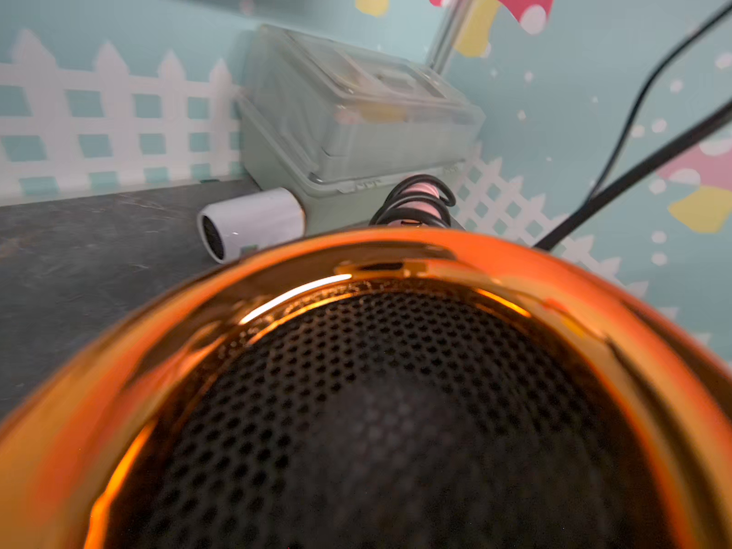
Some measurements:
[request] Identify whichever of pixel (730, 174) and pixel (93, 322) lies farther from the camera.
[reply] Pixel (730, 174).
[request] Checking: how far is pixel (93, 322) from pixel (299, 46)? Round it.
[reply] Somewhere around 37 cm.
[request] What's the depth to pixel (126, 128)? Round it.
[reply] It's 43 cm away.
